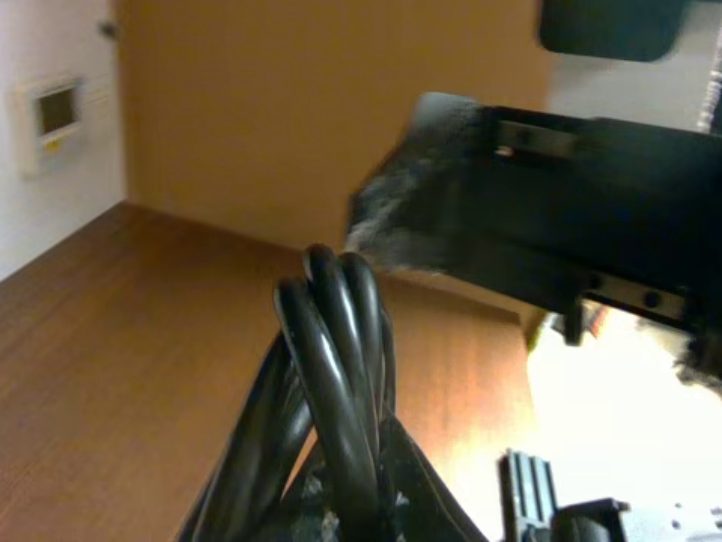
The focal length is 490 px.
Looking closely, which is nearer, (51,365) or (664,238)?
(664,238)

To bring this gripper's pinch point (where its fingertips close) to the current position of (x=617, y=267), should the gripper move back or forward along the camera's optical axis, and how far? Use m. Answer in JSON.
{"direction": "forward", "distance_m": 0.069}

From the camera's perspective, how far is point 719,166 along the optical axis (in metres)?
0.143

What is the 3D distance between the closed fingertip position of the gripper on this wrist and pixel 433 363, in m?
0.687

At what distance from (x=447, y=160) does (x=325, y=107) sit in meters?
0.677

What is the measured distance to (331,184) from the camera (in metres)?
0.869

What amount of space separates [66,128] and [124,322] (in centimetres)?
31.9

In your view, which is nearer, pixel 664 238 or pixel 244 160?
pixel 664 238

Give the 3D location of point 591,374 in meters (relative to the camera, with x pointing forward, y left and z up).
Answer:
(2.111, -1.015, -0.453)

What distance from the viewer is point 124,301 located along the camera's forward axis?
2.418ft

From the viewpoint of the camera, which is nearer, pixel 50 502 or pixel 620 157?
pixel 620 157

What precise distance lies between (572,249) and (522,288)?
0.074ft

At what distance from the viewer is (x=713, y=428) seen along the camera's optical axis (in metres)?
1.985

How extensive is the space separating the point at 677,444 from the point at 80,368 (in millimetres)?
2077

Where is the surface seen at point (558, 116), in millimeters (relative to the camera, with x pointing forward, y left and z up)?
(165, -68, 53)

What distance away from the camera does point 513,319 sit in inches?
35.90

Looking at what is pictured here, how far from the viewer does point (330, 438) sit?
0.077 meters

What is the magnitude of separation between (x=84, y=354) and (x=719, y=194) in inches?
27.35

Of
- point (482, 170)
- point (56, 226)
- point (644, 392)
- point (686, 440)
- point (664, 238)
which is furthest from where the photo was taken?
point (644, 392)

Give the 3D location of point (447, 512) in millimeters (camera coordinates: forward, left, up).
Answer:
(61, -11, -31)

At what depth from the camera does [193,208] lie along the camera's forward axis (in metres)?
0.963

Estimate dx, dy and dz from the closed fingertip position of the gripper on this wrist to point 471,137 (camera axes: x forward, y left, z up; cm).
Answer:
(8.4, -4.0, 8.3)

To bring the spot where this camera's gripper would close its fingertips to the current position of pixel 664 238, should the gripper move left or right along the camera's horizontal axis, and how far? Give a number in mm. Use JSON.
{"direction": "right", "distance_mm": 97}

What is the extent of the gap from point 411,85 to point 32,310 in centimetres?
63.9

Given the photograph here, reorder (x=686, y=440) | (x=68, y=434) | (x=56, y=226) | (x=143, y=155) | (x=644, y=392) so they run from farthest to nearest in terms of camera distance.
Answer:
(x=644, y=392)
(x=686, y=440)
(x=143, y=155)
(x=56, y=226)
(x=68, y=434)

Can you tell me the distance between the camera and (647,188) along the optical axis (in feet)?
0.508

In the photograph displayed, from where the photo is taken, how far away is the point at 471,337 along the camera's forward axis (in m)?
0.840
